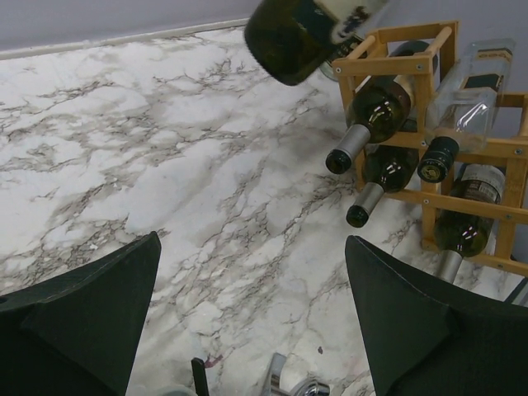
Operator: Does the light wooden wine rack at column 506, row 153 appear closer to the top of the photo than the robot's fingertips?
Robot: yes
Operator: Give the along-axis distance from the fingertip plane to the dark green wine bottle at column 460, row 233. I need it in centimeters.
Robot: 18.9 cm
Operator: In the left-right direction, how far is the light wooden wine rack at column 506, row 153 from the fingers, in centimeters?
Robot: right 29.2 cm
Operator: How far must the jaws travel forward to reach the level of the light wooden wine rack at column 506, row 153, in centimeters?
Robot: 20.6 cm
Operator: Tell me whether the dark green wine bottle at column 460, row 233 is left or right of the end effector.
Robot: right
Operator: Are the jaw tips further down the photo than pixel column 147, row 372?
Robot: no
